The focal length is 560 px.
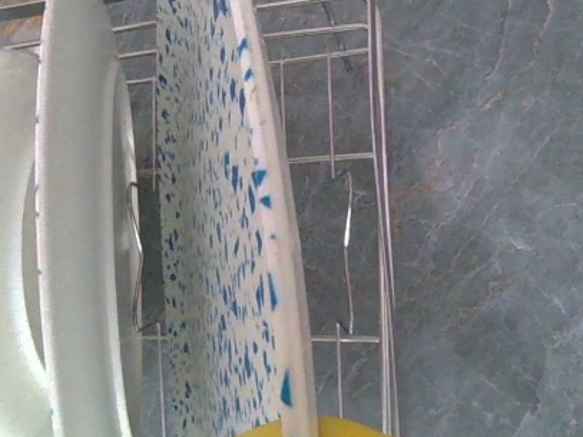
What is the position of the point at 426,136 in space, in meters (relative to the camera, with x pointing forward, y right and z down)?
(0.347, 0.084, -0.050)

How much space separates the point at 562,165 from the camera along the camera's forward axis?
0.323 m

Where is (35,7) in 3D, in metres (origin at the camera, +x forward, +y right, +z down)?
(0.309, -0.139, -0.114)

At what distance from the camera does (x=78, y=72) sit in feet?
0.572

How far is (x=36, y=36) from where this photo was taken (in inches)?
16.56

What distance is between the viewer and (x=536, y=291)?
0.324m

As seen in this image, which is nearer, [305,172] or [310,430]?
[310,430]

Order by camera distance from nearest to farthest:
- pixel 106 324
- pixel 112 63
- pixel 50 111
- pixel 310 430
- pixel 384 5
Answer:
pixel 310 430
pixel 50 111
pixel 106 324
pixel 112 63
pixel 384 5

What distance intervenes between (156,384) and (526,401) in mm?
245

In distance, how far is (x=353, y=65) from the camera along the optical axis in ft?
1.189

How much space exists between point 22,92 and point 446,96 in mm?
234

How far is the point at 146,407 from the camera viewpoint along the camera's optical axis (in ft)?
1.299

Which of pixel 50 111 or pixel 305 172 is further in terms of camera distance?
pixel 305 172

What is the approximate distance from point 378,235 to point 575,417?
0.156m

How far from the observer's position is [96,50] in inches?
7.93

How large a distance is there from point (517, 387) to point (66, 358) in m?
0.269

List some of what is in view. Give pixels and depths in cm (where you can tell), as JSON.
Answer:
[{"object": "speckled plate", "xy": [221, 257]}, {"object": "rack", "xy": [364, 184], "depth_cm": 35.7}]

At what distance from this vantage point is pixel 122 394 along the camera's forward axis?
196 millimetres
